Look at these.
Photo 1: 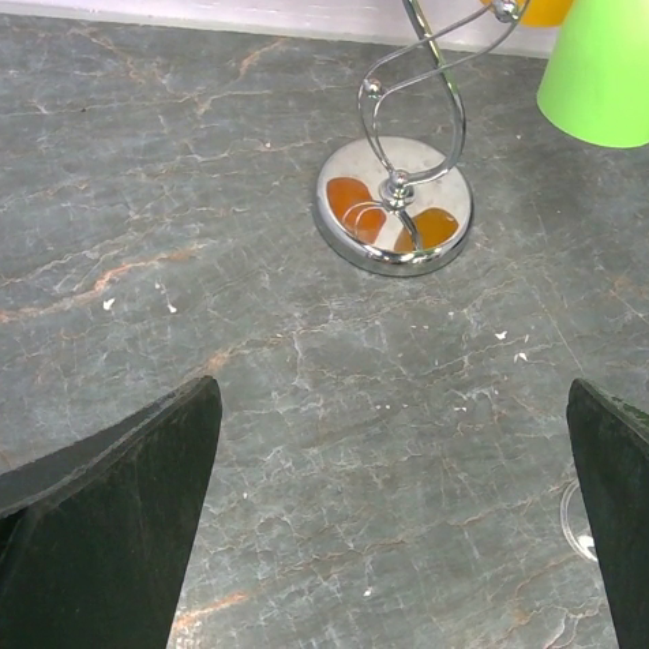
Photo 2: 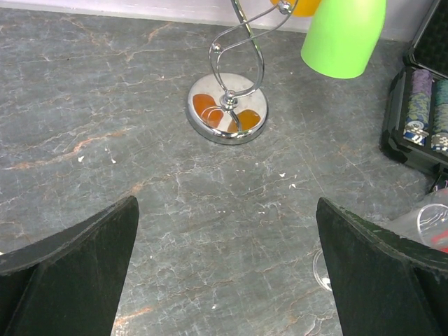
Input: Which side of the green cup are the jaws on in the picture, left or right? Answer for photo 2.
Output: left
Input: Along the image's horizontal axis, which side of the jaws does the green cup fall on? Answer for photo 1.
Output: right
